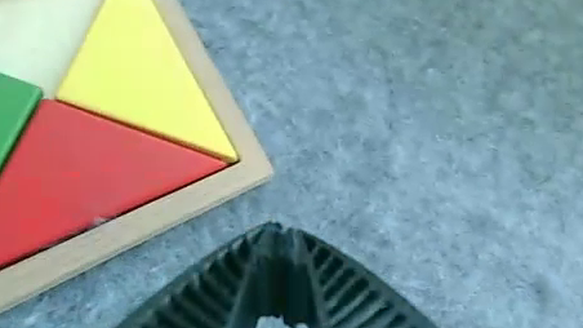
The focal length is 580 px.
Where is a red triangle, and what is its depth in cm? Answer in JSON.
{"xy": [79, 169], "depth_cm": 19.7}
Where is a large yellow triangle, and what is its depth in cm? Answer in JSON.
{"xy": [128, 75], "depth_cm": 21.7}
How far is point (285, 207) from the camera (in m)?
0.228
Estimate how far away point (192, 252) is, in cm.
20.9
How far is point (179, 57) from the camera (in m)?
0.227
